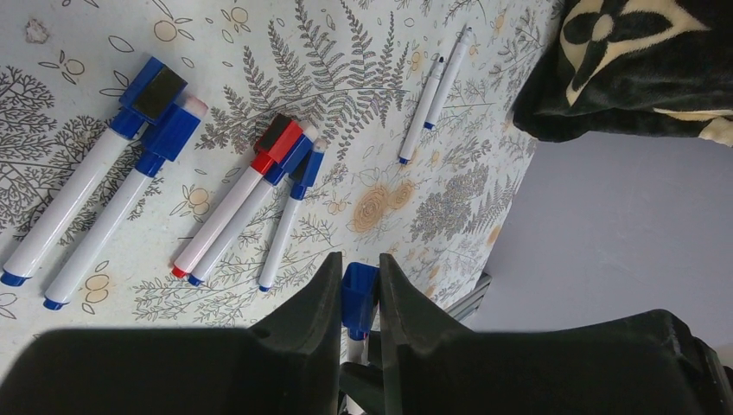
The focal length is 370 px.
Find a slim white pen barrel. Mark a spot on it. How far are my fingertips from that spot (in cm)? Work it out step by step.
Where the fingertips would meet: at (363, 258), depth ≈ 14.9 cm
Slim white pen barrel: at (22, 265), depth ≈ 14.3 cm
Ahead = object depth − fingertip depth = 14.3 − 14.9 = -0.6 cm
Right of the fingertips ≈ -13.2 cm
Down from the fingertips ≈ 0.2 cm
Total distance = √(ahead² + right² + down²) = √((-0.6)² + (-13.2)² + 0.2²) = 13.2 cm
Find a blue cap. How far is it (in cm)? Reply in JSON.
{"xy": [360, 277], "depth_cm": 13.0}
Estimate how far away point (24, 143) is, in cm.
13.4
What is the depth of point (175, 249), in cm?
19.9
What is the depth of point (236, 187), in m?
0.203
